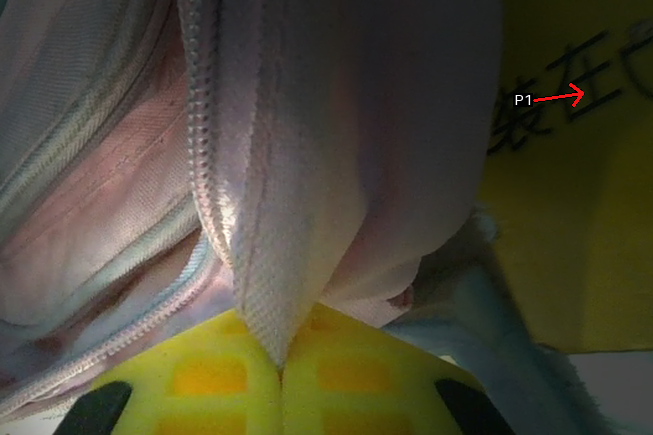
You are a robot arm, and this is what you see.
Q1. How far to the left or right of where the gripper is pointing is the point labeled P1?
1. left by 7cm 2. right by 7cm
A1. 2

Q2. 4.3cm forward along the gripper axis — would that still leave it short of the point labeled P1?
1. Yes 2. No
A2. 2

